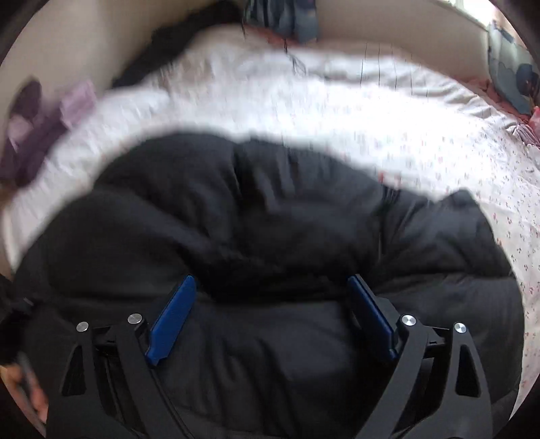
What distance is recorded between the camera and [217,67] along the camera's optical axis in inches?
20.99

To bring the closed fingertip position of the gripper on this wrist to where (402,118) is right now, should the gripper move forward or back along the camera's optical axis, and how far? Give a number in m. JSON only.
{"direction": "forward", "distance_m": 0.268}

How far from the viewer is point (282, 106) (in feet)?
1.550

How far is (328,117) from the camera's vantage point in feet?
1.414

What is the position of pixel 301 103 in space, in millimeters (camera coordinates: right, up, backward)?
(87, 306, -471)

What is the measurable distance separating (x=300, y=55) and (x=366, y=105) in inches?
15.61

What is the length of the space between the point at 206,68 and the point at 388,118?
22.81 inches

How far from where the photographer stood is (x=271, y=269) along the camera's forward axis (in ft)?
0.390

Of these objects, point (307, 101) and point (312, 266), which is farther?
point (307, 101)

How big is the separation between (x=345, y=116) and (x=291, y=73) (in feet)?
0.905

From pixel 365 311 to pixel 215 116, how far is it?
0.526 meters

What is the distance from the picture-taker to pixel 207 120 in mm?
460

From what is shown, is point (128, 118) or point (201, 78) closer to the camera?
point (128, 118)

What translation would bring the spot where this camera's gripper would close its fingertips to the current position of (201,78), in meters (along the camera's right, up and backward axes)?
(-0.217, 0.501, -0.403)

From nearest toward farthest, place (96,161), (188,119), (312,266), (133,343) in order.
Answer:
(133,343) → (312,266) → (96,161) → (188,119)

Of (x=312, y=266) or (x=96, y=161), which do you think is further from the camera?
(x=96, y=161)

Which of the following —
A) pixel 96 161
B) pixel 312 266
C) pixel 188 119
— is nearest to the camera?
pixel 312 266

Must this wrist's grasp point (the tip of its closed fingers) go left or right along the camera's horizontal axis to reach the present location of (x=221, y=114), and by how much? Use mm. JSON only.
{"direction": "left", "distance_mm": 120}

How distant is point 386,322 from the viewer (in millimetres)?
66

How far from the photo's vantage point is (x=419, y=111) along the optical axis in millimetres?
407

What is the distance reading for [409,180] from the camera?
0.980 ft

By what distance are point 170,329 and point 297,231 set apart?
0.285ft

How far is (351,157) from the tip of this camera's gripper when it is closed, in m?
0.320

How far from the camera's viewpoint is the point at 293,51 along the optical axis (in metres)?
0.619

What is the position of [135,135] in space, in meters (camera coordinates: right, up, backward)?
(-0.278, 0.181, -0.345)

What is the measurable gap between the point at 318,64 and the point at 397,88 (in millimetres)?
288

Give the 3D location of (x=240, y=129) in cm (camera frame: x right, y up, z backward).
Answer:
(-6.3, 21.0, -44.0)
